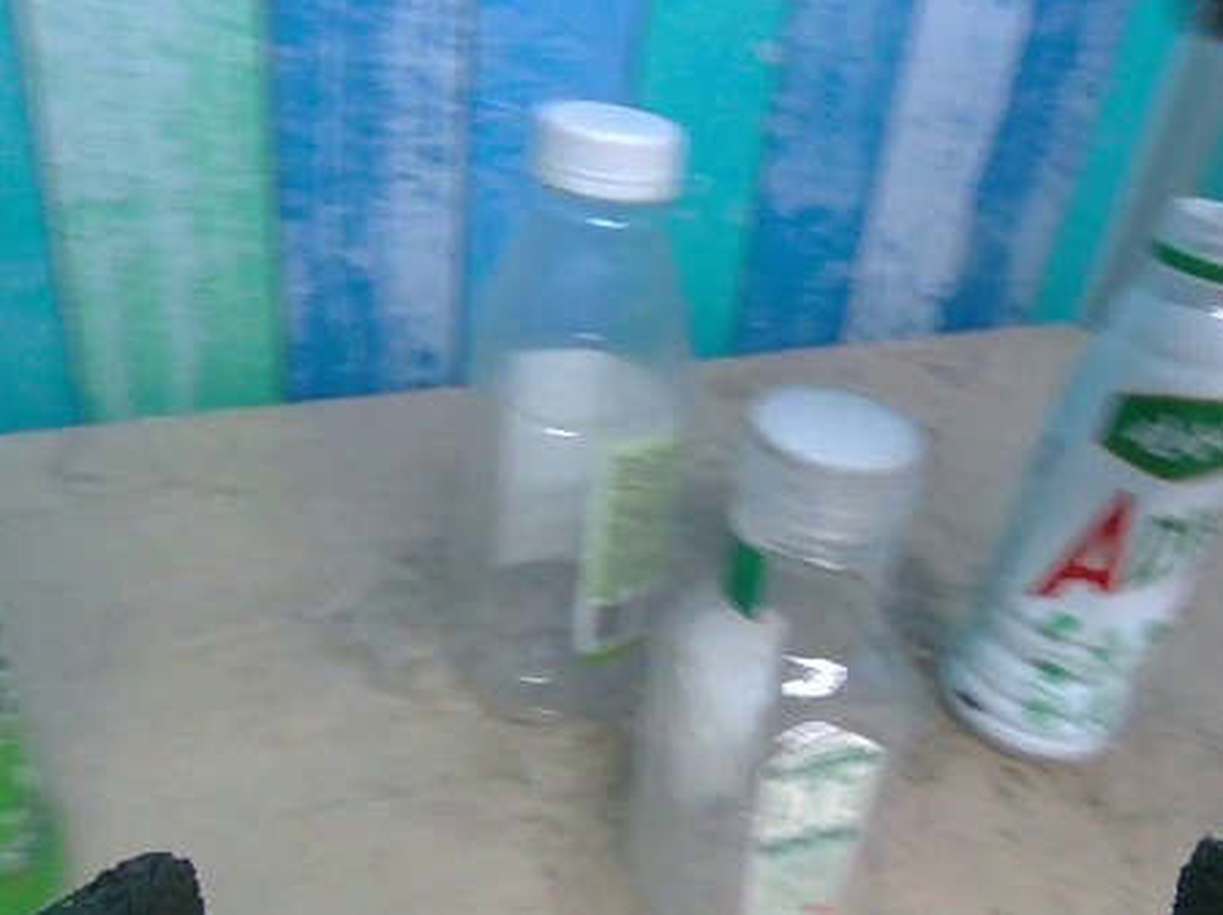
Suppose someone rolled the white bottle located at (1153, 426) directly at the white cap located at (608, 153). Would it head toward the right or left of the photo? Left.
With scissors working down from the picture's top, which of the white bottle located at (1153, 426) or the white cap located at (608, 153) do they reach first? The white cap.
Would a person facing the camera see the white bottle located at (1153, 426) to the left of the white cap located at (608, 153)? Yes.
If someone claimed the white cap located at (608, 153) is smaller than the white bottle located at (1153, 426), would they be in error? No.
